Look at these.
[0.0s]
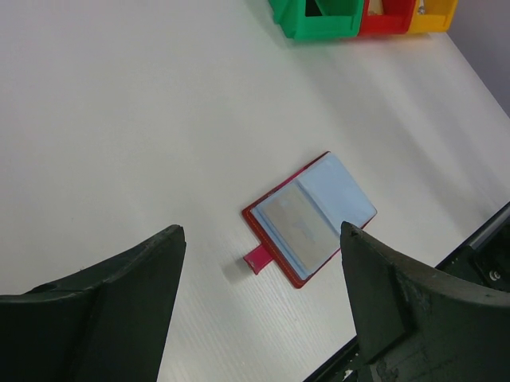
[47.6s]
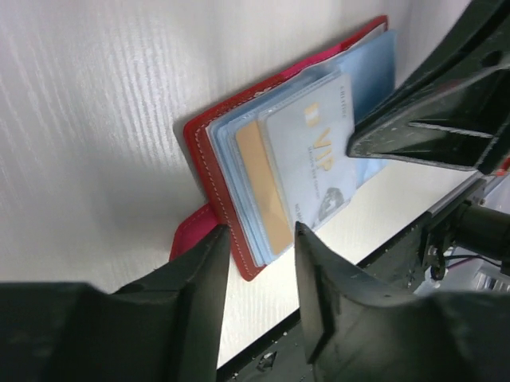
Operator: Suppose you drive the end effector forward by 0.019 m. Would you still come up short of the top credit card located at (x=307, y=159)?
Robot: yes
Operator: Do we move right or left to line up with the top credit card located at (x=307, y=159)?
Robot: right
